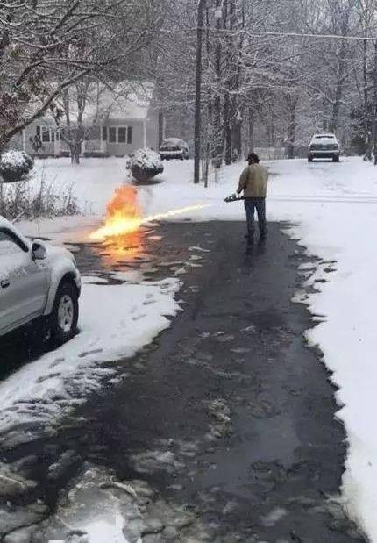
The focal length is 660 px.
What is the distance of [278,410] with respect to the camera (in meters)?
5.43

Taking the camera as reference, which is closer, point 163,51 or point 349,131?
point 163,51

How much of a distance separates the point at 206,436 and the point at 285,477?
81cm

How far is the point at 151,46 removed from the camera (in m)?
18.4

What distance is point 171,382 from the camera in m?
6.07

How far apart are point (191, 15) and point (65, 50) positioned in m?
22.0

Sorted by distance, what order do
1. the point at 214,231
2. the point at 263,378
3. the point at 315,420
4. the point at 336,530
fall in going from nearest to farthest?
the point at 336,530 → the point at 315,420 → the point at 263,378 → the point at 214,231

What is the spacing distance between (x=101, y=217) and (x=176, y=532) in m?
17.2

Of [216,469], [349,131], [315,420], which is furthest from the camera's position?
[349,131]

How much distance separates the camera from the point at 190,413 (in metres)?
5.34

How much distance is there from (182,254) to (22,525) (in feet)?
32.1

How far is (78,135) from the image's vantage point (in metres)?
41.8

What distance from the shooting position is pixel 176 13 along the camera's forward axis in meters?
33.7

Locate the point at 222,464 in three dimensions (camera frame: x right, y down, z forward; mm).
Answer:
(228, 1303, 4473)

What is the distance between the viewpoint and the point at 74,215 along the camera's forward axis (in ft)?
66.7

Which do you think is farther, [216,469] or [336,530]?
[216,469]

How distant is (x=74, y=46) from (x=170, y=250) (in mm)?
5680

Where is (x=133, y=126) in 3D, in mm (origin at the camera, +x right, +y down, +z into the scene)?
(-4332, -11437, 52344)

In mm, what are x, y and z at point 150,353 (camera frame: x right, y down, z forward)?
(-398, 859, 6902)

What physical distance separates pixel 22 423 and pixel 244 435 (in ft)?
5.55

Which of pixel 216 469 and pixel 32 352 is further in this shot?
pixel 32 352

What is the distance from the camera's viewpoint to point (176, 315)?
8.49 m

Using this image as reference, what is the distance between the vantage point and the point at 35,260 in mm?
6711
